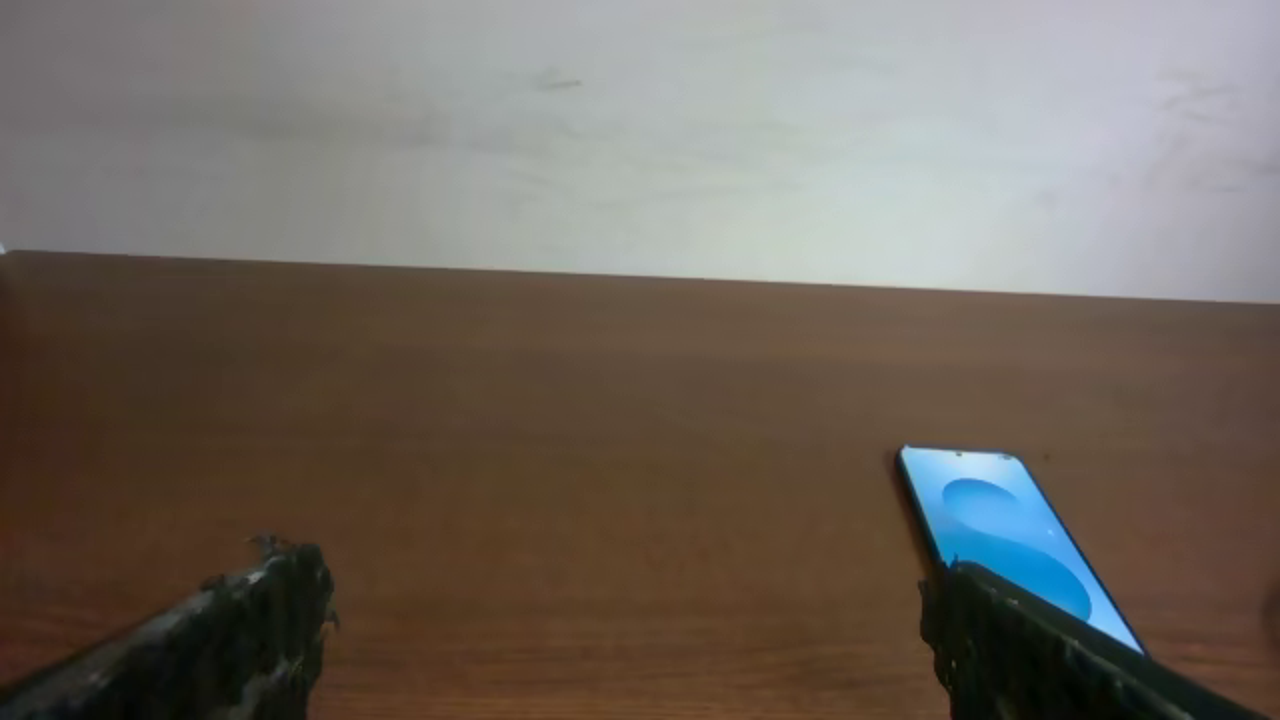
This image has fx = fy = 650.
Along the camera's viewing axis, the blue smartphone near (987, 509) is 354 mm out.
